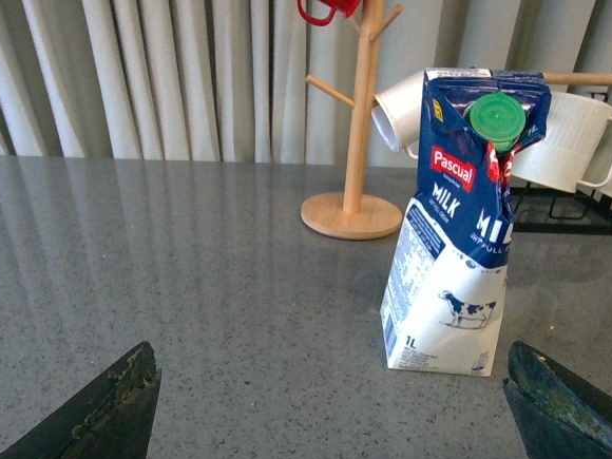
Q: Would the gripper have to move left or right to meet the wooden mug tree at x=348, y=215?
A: right
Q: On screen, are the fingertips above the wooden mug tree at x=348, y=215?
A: no
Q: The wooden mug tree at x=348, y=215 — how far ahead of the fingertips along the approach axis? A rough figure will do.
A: approx. 402 mm
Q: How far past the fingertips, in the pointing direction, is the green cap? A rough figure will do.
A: approx. 163 mm
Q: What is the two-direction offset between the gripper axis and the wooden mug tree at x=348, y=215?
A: right by 68 mm / down by 145 mm
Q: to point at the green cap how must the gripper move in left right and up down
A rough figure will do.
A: right by 107 mm / up by 22 mm
